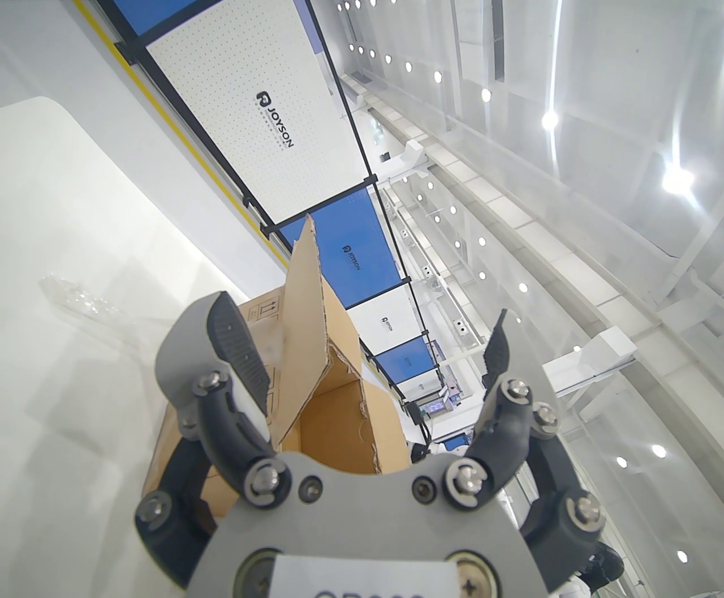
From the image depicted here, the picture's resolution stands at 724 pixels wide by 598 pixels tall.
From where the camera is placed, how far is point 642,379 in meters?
6.158

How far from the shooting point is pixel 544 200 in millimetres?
8304

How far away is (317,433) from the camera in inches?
21.50

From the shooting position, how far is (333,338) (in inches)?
20.49

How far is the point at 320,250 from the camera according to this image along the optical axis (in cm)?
289.6

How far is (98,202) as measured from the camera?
33.3cm

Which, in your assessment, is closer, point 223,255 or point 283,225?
point 223,255

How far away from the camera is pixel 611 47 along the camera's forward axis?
509.6cm

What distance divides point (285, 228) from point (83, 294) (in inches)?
97.73

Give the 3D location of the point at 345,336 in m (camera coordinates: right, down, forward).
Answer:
(-0.050, 0.083, 0.598)

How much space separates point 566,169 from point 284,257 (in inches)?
337.81

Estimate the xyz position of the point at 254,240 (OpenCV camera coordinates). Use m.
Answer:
(-0.985, -0.501, 2.295)

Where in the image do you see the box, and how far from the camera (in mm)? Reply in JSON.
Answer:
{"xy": [339, 396], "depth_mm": 586}

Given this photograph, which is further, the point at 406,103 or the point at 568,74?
the point at 406,103

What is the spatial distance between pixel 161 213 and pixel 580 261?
965.7 cm

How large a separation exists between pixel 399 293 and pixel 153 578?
354.5cm

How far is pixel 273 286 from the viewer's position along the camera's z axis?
2.325 meters

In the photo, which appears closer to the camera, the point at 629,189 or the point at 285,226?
the point at 285,226
